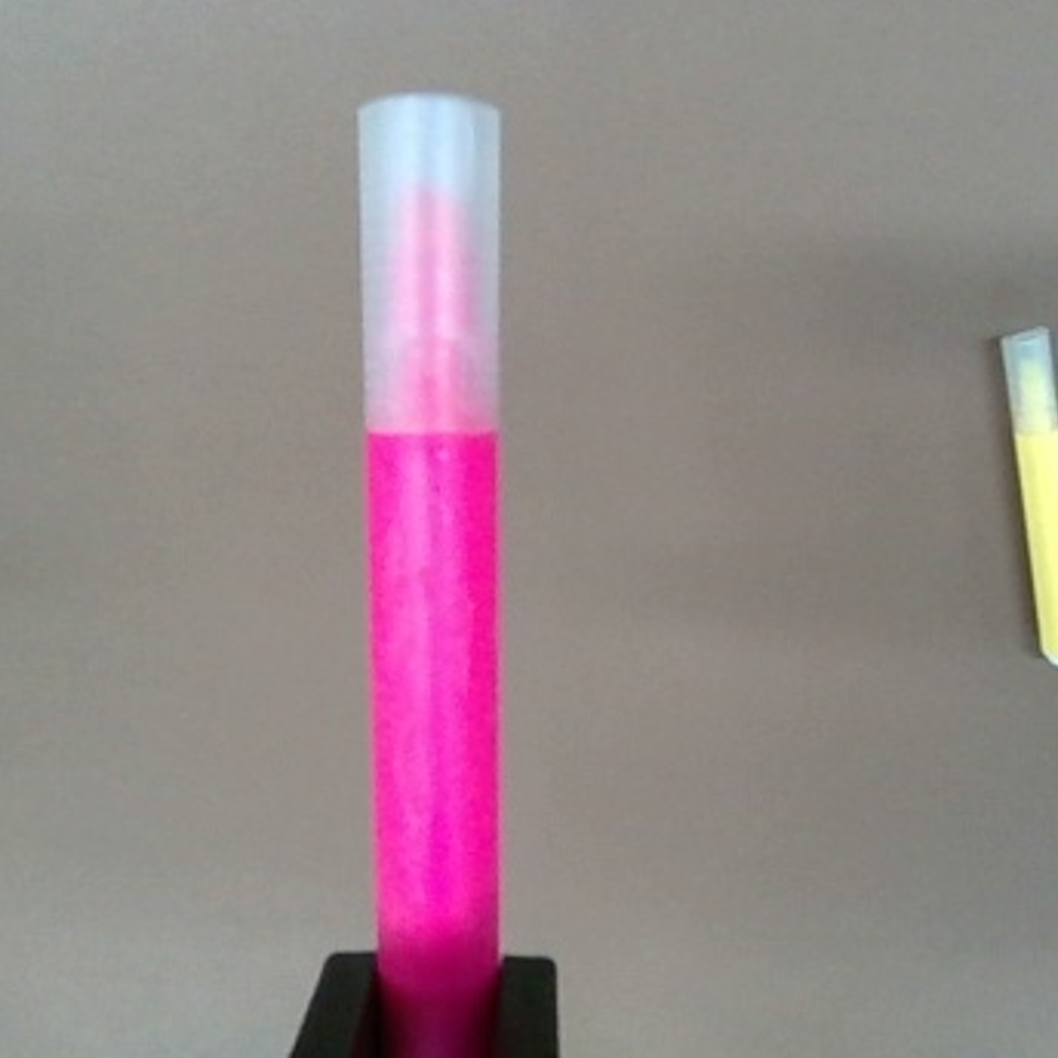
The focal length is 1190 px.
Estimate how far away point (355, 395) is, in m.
0.430
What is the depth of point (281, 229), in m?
0.406
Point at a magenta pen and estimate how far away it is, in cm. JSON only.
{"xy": [432, 690], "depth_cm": 13.2}
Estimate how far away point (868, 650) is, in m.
0.462
